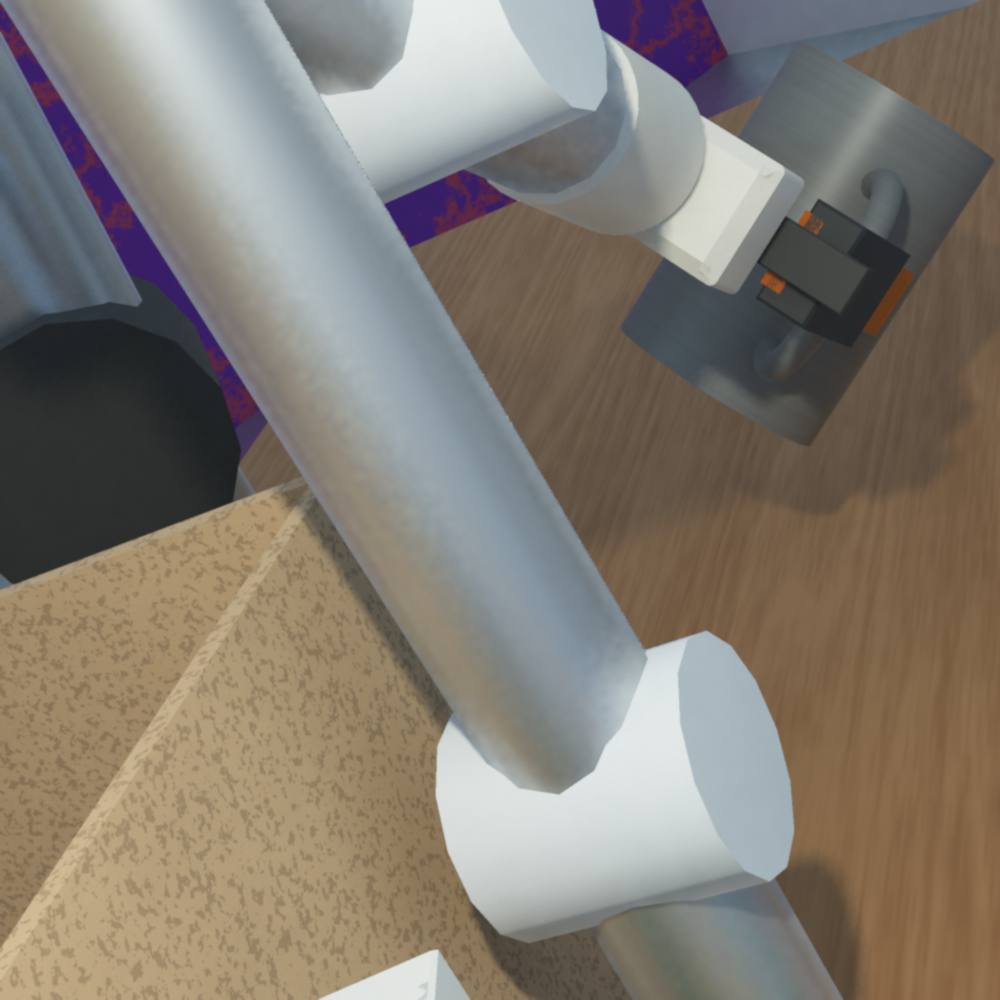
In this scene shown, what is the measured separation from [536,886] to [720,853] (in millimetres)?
42

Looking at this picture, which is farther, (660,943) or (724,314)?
(724,314)

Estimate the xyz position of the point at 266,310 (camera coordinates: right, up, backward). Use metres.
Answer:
(-0.044, 0.036, -0.409)

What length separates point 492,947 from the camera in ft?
1.674

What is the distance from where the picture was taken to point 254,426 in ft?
13.263

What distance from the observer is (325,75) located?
43.7 cm

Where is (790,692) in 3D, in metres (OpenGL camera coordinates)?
(0.104, -0.069, -0.778)

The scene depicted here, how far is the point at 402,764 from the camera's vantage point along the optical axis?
1.642ft

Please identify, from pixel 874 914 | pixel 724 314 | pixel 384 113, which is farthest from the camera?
pixel 724 314

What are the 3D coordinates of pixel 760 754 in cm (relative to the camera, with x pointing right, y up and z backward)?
(5.7, -5.6, -47.7)

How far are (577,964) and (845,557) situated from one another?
1.108 feet

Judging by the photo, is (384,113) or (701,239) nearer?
(384,113)

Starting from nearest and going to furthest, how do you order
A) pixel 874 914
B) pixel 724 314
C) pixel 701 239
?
pixel 701 239 → pixel 874 914 → pixel 724 314

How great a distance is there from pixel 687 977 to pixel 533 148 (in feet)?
0.610

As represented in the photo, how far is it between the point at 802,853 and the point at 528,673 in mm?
274

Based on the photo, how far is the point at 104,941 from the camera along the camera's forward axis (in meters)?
0.394

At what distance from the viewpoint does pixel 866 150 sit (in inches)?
27.81

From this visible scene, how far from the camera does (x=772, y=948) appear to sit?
18.81 inches

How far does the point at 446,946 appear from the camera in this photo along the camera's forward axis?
49.3 cm

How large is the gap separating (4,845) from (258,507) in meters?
0.147

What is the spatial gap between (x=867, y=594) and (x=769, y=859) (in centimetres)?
36.1

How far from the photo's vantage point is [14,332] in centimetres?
77.7

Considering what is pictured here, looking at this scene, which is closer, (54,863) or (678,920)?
(678,920)
